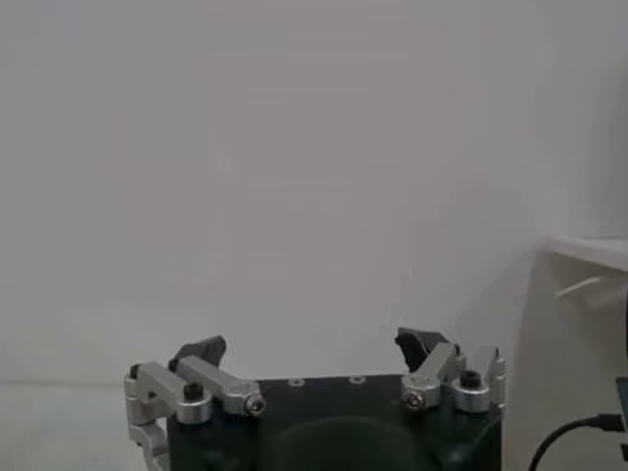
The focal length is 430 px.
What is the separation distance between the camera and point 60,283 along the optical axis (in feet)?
1.848

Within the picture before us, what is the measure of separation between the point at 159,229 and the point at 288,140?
209 millimetres

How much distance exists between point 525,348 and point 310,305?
0.297 meters

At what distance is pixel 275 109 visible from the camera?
54.2cm

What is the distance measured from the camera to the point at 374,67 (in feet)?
1.768

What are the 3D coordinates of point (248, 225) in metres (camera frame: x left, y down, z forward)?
(0.087, -0.012, 0.560)

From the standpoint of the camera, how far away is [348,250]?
566mm

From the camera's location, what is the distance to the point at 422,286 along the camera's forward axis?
0.574m

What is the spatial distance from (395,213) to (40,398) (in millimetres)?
538

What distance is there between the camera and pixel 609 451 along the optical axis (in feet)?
1.615

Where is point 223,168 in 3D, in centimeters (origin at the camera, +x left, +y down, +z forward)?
(11.9, -8.7, 55.0)

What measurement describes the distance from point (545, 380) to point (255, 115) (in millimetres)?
521

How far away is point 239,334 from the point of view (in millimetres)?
578

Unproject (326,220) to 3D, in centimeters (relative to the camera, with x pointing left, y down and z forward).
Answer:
(-1.6, -1.9, 56.1)

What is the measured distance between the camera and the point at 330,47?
53.5 centimetres

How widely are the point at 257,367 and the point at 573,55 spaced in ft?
1.877

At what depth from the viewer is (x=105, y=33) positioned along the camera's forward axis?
1.727ft

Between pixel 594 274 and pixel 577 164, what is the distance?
140 mm
